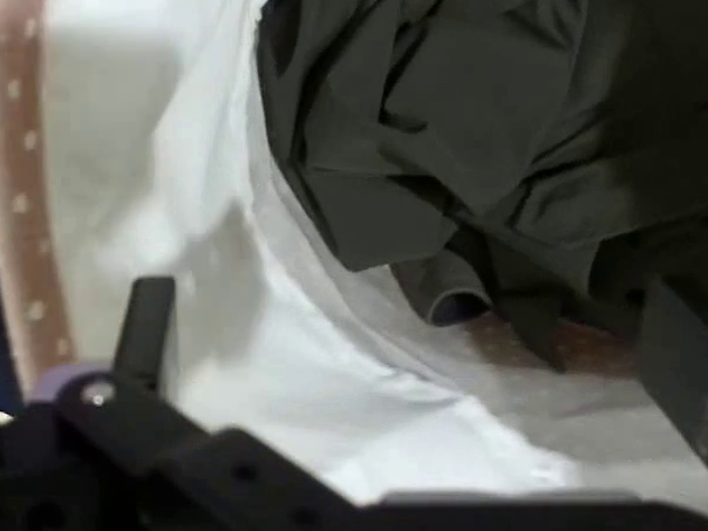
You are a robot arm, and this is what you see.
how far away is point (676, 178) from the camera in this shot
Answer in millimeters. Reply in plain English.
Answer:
Relative to the camera, point (676, 178) sits at a depth of 425 millimeters.
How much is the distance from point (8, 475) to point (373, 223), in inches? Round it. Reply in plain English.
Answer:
A string stretched from point (8, 475) to point (373, 223) would measure 14 inches.
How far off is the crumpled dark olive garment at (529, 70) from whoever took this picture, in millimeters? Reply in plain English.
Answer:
Measured from the camera, the crumpled dark olive garment at (529, 70) is 425 millimeters away.
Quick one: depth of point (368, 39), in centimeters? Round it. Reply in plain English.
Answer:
The distance between the lens and point (368, 39) is 41 centimeters.
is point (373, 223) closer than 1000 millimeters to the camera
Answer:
Yes.
